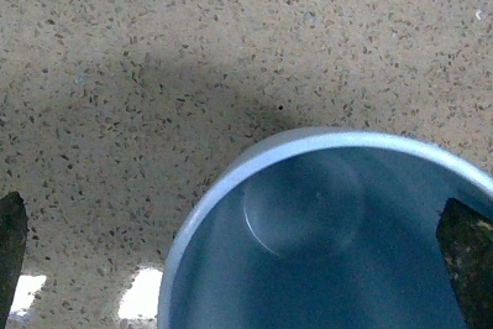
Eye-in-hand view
| gripper advance to level with the blue cup located at (305, 296) | 4 centimeters |
| the blue cup located at (305, 296) left or right of hand | Right |
